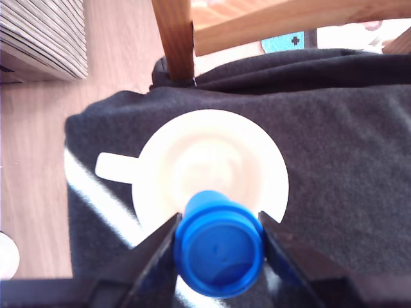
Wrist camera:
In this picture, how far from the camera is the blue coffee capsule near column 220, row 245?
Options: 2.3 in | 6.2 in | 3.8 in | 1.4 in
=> 3.8 in
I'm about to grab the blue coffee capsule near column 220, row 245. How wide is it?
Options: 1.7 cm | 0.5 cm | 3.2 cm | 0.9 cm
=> 3.2 cm
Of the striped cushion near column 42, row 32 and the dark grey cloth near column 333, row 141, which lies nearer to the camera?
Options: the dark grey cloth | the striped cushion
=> the dark grey cloth
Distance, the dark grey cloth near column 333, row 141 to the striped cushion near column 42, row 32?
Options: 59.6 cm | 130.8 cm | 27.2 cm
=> 59.6 cm
